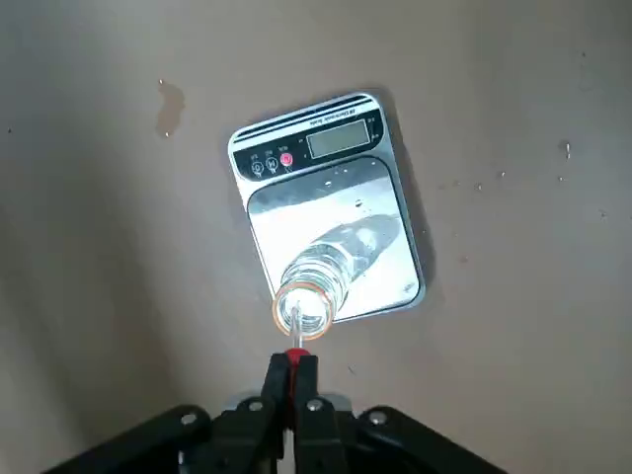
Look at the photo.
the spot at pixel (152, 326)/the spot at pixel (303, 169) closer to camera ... the spot at pixel (303, 169)
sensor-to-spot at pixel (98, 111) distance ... 0.389 m
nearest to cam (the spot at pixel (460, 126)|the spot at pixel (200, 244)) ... the spot at pixel (460, 126)
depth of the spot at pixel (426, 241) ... 0.370 m
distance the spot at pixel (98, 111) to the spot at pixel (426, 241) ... 0.357 m
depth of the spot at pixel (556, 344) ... 0.374 m
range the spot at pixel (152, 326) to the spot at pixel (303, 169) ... 0.255 m
